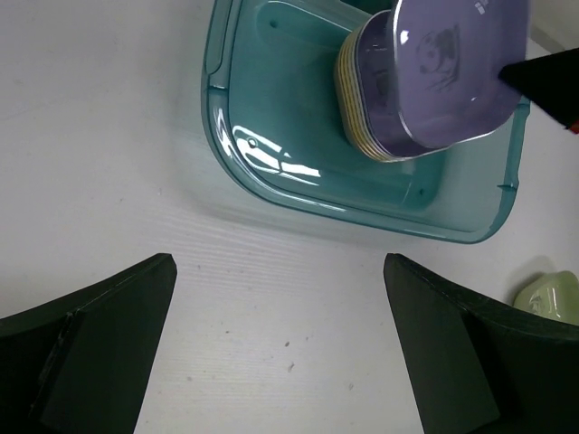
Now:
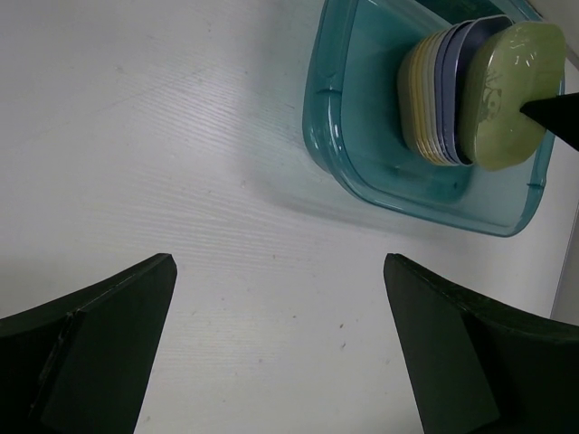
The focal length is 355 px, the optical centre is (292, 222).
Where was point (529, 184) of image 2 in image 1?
[502, 186]
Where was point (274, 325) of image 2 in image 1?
[204, 341]
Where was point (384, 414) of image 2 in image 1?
out of view
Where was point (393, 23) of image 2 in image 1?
[327, 26]
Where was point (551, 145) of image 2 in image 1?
[522, 141]
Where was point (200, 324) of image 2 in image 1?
hidden
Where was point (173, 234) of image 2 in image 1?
[81, 243]
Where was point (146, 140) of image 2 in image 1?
[49, 150]
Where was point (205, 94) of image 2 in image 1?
[113, 104]
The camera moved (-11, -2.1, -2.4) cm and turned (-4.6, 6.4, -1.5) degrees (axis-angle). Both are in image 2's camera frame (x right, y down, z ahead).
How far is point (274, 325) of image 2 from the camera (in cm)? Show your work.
In image 1: (204, 341)
Lens distortion: small
With the camera's turn undone = (204, 341) rotated by (4.6, -6.4, 1.5) degrees = (160, 311)
Shift in x = 160 - 274 = -114 px
Pixels from centre = 160 - 292 = -132 px
Depth = (focal length * move right - pixels from centre * move ahead) / shift = (355 * (-11) - (-132) * (-2.4)) / (-114) = (-3905 - 316.8) / (-114) = -4221.8 / (-114) = 37.0 cm
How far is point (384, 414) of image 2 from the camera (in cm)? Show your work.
In image 1: out of view, so can't triangulate
Estimated depth ~ 48.3 cm
